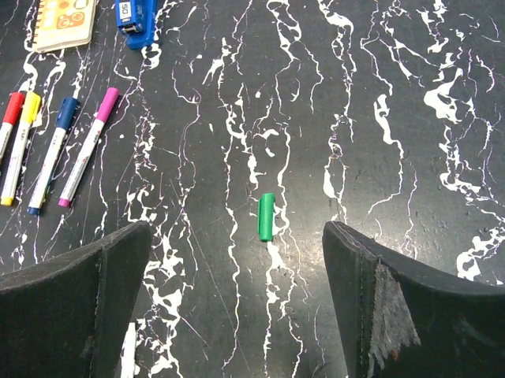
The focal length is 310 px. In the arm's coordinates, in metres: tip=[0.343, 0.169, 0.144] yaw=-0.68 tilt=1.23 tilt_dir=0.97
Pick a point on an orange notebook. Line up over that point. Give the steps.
Orange notebook: pixel (64, 25)
Going straight down, the gripper lands at: (274, 260)
Offset right in the image ≈ -0.258 m
Offset up in the image ≈ 0.303 m
Image right, in the arm's axes = (cos(yaw), sin(yaw)) = (cos(-0.68), sin(-0.68)) = (0.778, -0.629)
Image up, in the arm's axes = (-sin(yaw), cos(yaw)) = (0.629, 0.778)
Move = offset right · image right + offset up · image up = -0.258 · (0.778, -0.629) + 0.303 · (0.629, 0.778) = (-0.010, 0.398) m
Target = tip + move = (0.343, 0.169) + (-0.010, 0.398) = (0.333, 0.567) m
Length of the move = √((-0.010)² + 0.398²) = 0.398 m
Lined up before moving (within 0.02 m)? 0.398 ≥ 0.02, so no
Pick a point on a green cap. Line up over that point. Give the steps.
Green cap: pixel (265, 208)
Going straight down, the gripper lands at: (274, 260)
Offset right in the image ≈ -0.005 m
Offset up in the image ≈ 0.043 m
Image right, in the arm's axes = (cos(yaw), sin(yaw)) = (cos(-0.68), sin(-0.68)) = (0.778, -0.629)
Image up, in the arm's axes = (-sin(yaw), cos(yaw)) = (0.629, 0.778)
Move = offset right · image right + offset up · image up = -0.005 · (0.778, -0.629) + 0.043 · (0.629, 0.778) = (0.023, 0.037) m
Target = tip + move = (0.343, 0.169) + (0.023, 0.037) = (0.366, 0.206) m
Length of the move = √(0.023² + 0.037²) = 0.044 m
Lined up before moving (within 0.02 m)? 0.044 ≥ 0.02, so no
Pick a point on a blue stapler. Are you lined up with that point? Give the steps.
Blue stapler: pixel (136, 15)
Going straight down, the gripper lands at: (274, 260)
Offset right in the image ≈ -0.141 m
Offset up in the image ≈ 0.270 m
Image right, in the arm's axes = (cos(yaw), sin(yaw)) = (cos(-0.68), sin(-0.68)) = (0.778, -0.629)
Image up, in the arm's axes = (-sin(yaw), cos(yaw)) = (0.629, 0.778)
Move = offset right · image right + offset up · image up = -0.141 · (0.778, -0.629) + 0.270 · (0.629, 0.778) = (0.060, 0.299) m
Target = tip + move = (0.343, 0.169) + (0.060, 0.299) = (0.403, 0.468) m
Length of the move = √(0.060² + 0.299²) = 0.305 m
Lined up (within 0.02 m)? 0.305 ≥ 0.02, so no
